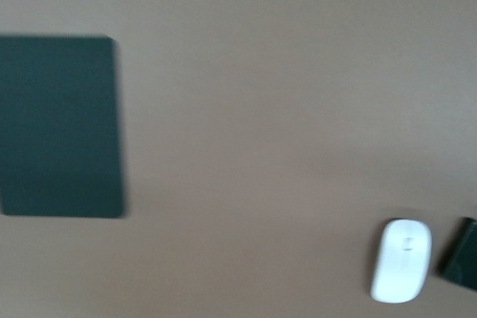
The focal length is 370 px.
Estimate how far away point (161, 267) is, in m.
0.47
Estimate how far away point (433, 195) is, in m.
0.45
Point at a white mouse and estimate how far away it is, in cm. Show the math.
Position in the image: (401, 269)
Edges: (377, 257), (428, 267)
Size in pixels = √((428 − 377)² + (267 − 257)²) = 52 px
Actual size ≈ 6.4 cm
Depth = focal length × actual size / size in pixels = 370 × 6.4 / 52 = 45.5 cm
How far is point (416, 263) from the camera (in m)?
0.45
